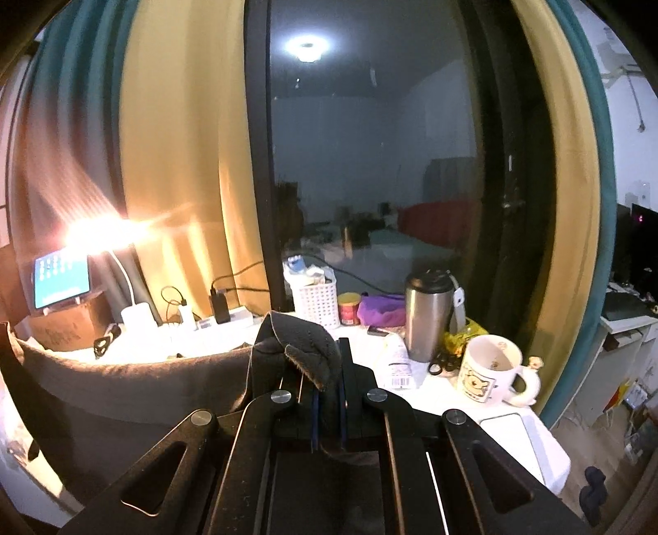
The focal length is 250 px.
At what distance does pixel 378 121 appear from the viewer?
0.59 metres

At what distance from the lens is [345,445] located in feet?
0.21

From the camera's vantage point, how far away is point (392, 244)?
2.443ft

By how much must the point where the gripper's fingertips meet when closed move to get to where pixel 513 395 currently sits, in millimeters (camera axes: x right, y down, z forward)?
(294, 144, 161)

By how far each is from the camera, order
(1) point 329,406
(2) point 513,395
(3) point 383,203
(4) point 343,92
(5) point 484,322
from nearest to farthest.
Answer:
(1) point 329,406 < (2) point 513,395 < (4) point 343,92 < (3) point 383,203 < (5) point 484,322

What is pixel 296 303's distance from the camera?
558 mm

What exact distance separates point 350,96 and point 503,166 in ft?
1.90

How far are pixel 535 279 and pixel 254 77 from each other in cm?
107.7

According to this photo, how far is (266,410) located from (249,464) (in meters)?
0.02

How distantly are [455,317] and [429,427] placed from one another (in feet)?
1.34

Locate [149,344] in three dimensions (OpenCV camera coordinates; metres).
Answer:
(-0.463, 0.163, 0.524)

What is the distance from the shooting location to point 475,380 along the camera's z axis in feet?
1.01

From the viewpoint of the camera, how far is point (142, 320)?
1.838ft

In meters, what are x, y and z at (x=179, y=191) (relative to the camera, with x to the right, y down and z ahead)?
(-0.336, -0.204, 0.476)

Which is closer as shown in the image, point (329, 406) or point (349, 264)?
point (329, 406)

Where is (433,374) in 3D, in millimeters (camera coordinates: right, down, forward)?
(187, 163, 398)

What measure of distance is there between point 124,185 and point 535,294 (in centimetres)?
132.5

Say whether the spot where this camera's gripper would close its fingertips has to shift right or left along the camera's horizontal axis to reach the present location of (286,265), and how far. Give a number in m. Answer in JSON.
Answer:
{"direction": "left", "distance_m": 0.092}

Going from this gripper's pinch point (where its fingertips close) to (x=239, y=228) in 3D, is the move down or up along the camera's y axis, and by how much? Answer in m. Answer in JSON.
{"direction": "up", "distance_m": 0.152}

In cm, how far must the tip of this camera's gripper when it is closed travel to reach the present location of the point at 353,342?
41.0

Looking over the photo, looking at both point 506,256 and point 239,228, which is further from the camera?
point 506,256

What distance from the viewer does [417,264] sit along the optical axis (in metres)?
0.79

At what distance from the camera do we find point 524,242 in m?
0.70

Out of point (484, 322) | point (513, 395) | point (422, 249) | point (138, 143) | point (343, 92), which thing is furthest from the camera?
point (484, 322)

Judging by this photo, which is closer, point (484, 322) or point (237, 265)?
point (237, 265)

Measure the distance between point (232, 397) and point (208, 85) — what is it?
2.053 ft

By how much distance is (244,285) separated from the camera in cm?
61.2
